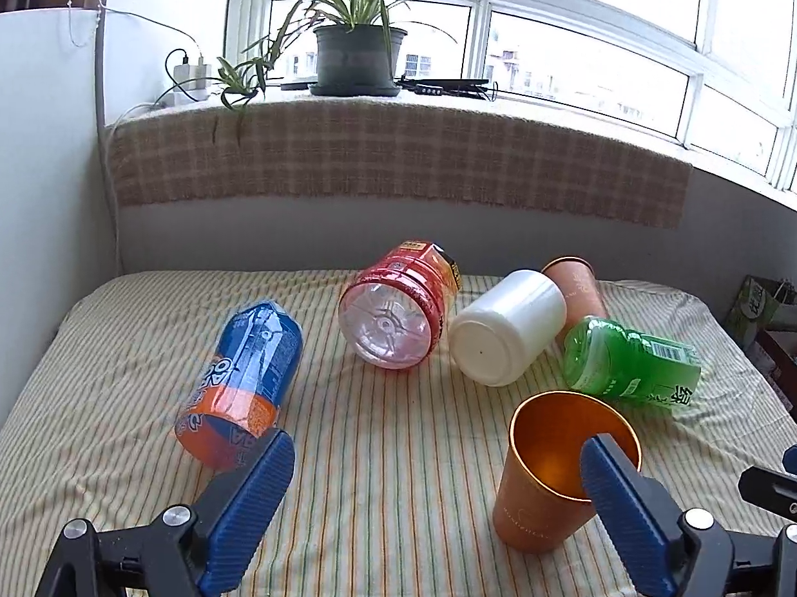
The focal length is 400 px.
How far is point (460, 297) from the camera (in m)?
0.439
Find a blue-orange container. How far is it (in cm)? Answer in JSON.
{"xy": [241, 381], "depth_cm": 22.5}
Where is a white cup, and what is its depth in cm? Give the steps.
Position in the image: (509, 326)
Edge pixels: (478, 297), (536, 355)
Span in the image = sqrt((536 - 478)^2 + (355 - 297)^2) = 82 px
Physical span ≈ 6.4 cm
Distance from the camera = focal length * physical span / span in the image = 400 * 6.4 / 82 = 31.2 cm
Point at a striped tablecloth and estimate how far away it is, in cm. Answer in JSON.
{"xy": [393, 500], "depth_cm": 23.3}
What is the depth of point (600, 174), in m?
0.524
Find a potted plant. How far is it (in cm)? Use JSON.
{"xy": [357, 43], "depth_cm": 45.8}
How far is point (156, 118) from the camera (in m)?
0.388
